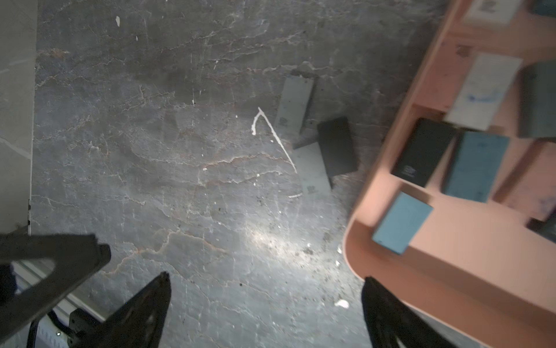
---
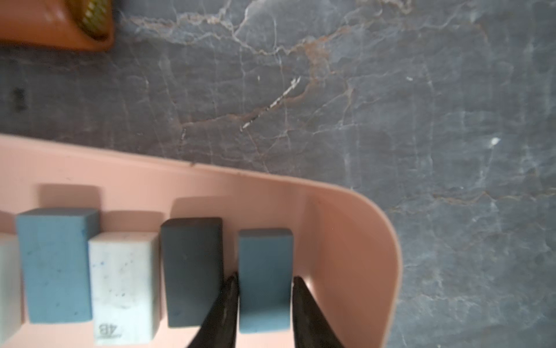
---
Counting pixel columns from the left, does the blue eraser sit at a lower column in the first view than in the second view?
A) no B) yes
A
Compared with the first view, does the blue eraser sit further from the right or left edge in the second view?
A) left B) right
B
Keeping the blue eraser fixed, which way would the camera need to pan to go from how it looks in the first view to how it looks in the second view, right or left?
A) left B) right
B
